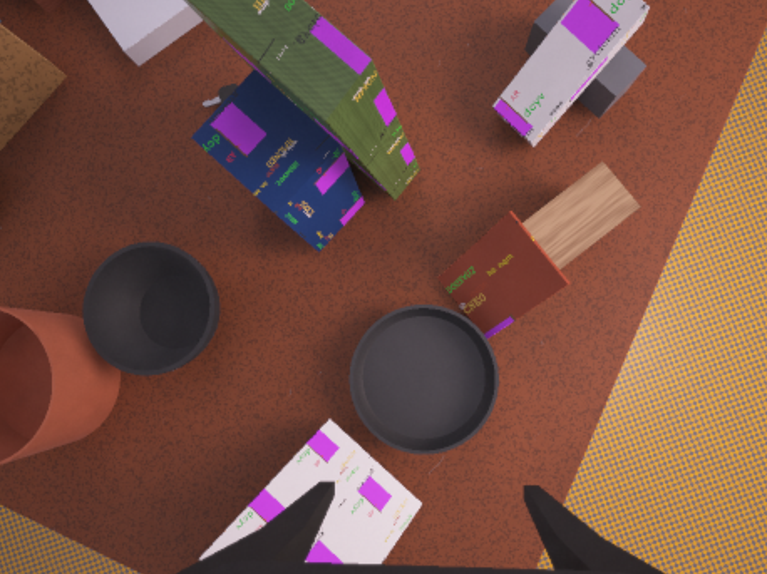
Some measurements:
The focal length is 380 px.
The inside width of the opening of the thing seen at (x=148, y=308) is 106 mm.
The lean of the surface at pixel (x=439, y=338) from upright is 90 deg.
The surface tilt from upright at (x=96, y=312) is 14 deg.
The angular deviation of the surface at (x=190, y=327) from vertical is 90 deg.
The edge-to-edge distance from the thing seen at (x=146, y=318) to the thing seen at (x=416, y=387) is 121 mm.
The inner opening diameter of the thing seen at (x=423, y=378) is 125 mm.
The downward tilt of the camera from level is 80 deg.
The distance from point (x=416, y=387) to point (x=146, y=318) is 263 mm.
